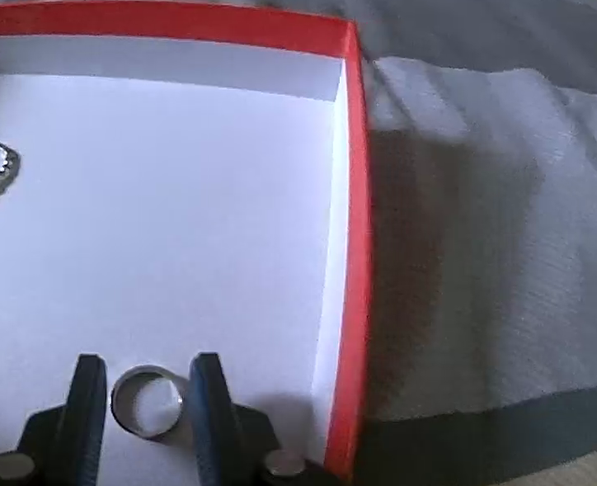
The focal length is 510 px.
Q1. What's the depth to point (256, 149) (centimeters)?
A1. 18.9 centimeters

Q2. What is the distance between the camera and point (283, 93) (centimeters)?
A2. 20.5 centimeters

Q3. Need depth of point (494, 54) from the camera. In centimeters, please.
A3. 28.5 centimeters

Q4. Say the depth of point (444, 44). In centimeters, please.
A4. 27.9 centimeters

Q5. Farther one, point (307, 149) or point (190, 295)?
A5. point (307, 149)

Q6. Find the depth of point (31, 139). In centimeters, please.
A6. 17.8 centimeters

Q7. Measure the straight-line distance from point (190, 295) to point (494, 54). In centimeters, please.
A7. 24.5 centimeters

